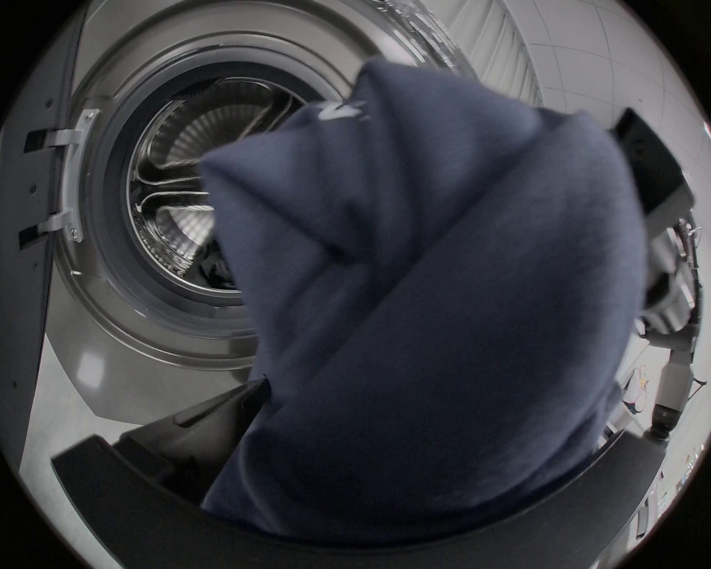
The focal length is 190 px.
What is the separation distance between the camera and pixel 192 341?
7.92 inches

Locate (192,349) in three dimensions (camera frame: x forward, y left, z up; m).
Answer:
(0.204, 0.220, -0.089)

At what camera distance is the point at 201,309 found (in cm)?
21.5

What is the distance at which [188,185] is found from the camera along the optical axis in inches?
11.91

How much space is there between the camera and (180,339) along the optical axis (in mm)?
189

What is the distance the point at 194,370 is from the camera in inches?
8.54

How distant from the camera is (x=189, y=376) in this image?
216 millimetres

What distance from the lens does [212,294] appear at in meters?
0.25

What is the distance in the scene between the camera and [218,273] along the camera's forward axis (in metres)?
0.30

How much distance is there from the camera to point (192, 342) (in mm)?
201
